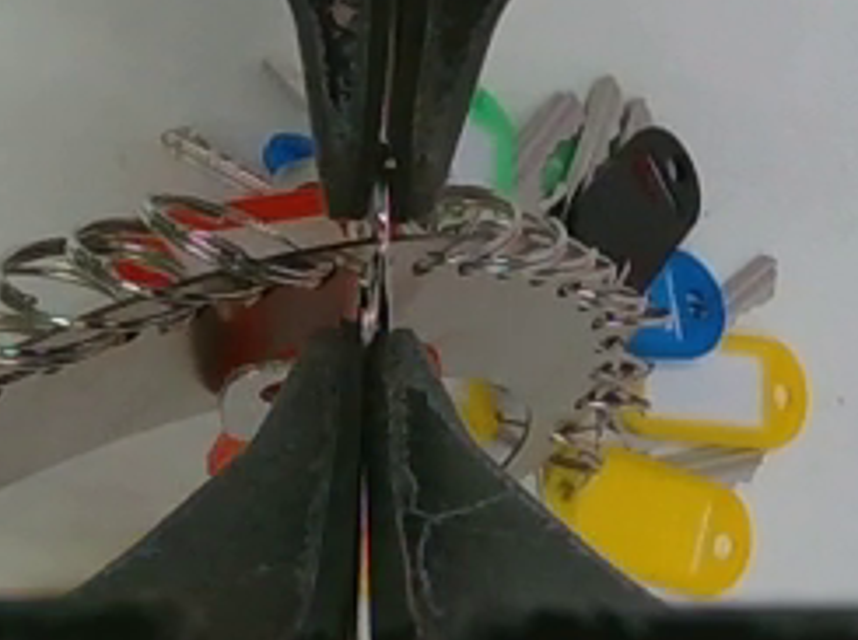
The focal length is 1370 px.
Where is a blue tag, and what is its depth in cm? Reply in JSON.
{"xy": [684, 292], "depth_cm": 26.6}
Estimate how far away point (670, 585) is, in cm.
25.7
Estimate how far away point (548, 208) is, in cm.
25.6
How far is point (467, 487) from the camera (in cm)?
9.7
